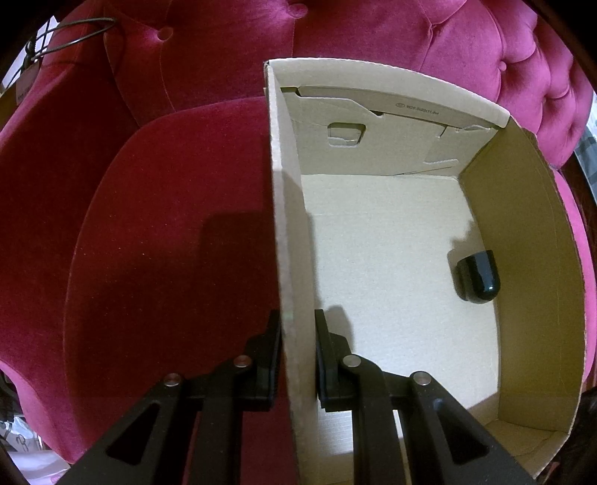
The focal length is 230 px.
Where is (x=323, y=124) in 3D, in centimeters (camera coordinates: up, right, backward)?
(9.9, 2.2, -15.1)

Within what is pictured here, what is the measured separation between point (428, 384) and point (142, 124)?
0.470m

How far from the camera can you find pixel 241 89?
0.876ft

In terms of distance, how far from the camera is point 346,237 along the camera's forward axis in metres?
0.187

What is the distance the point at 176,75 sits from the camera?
22.4 centimetres

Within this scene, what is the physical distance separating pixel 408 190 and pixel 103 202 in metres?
0.358

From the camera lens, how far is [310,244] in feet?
0.606

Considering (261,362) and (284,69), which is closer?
(261,362)

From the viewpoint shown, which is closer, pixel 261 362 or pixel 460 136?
pixel 261 362

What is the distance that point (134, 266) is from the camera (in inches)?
7.10

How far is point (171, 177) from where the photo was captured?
219mm

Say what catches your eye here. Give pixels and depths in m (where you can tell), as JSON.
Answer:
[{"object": "wire hanger", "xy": [63, 37]}, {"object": "open cardboard box", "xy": [291, 231], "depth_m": 0.074}, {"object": "sofa seat", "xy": [168, 261], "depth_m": 0.182}]

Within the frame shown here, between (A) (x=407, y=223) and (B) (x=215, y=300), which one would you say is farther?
(A) (x=407, y=223)

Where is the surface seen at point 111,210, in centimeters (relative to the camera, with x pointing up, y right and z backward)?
(5.5, -21.7, -20.5)

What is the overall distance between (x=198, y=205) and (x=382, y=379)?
20.5 centimetres

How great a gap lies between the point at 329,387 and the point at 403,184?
208 mm

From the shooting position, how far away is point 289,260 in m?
0.065

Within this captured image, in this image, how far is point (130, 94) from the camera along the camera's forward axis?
0.228 meters
